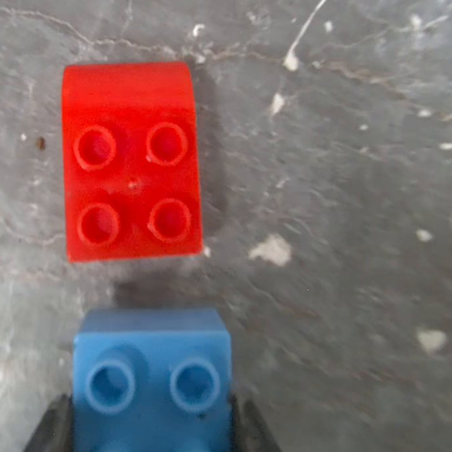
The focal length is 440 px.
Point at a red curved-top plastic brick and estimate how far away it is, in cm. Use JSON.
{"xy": [128, 105], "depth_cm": 10.1}
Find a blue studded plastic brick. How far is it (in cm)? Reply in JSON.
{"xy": [150, 358], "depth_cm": 8.4}
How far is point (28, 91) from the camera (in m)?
0.12
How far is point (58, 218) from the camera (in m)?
0.12
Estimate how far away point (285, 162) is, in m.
0.12
